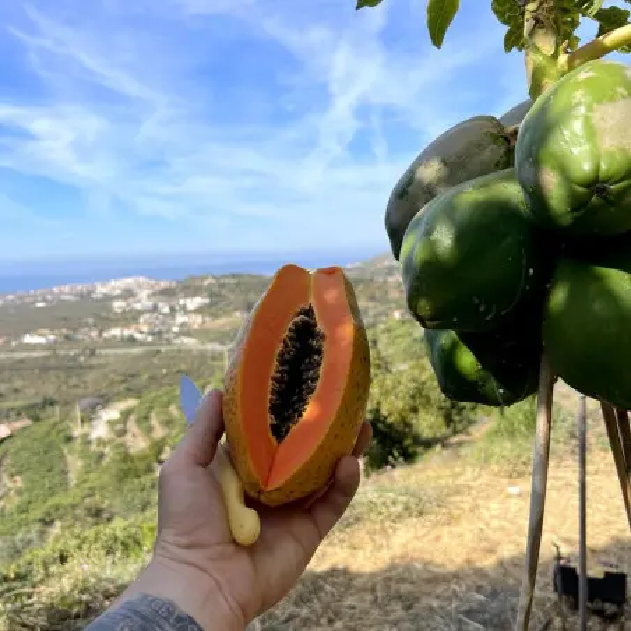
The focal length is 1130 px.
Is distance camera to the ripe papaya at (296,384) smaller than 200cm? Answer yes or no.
yes
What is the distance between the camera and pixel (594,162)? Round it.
64cm
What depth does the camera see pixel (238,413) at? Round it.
88cm
